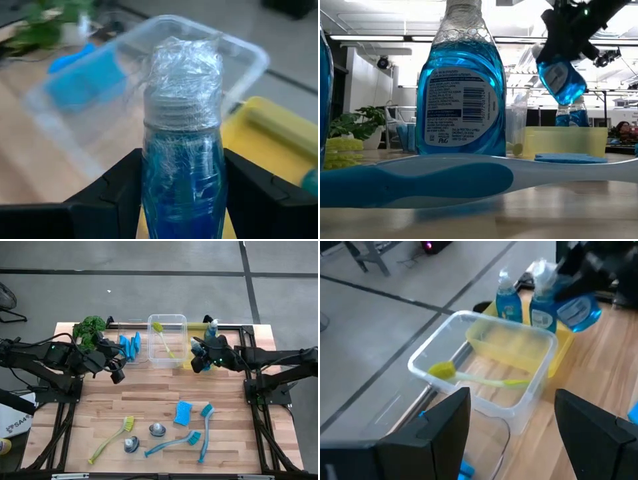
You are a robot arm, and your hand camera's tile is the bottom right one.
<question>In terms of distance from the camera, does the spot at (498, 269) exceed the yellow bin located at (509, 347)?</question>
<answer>yes</answer>
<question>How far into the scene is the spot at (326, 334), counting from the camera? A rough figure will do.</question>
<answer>258 centimeters</answer>
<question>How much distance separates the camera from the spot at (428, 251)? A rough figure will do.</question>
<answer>335 centimeters</answer>
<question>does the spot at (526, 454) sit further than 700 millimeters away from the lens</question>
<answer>no</answer>
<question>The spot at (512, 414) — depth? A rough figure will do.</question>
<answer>31 centimeters</answer>
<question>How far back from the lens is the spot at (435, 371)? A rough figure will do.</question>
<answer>45 centimeters</answer>
